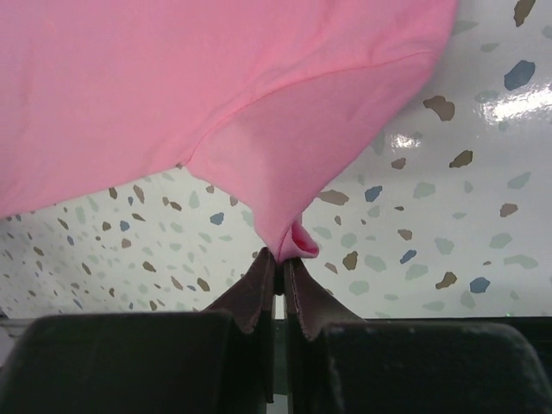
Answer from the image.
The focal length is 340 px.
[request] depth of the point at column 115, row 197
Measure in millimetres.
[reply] Roughly 366 millimetres.
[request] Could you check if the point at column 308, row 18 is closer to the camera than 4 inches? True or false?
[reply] false
